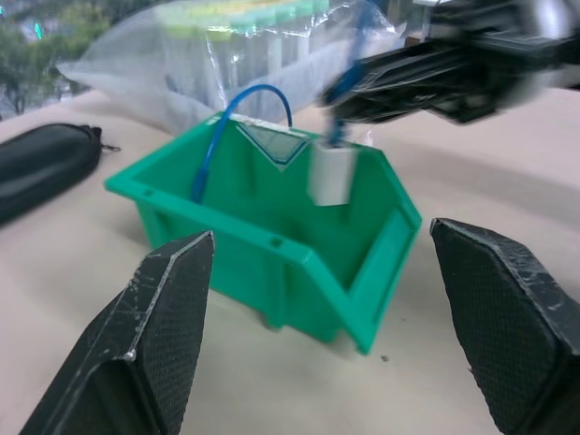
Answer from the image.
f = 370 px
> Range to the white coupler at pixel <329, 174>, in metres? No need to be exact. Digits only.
0.23
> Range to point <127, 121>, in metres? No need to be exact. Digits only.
0.47
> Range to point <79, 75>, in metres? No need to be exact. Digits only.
0.45
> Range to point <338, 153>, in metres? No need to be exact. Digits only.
0.22
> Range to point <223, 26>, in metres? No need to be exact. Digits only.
0.36
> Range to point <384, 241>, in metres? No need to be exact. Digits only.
0.22
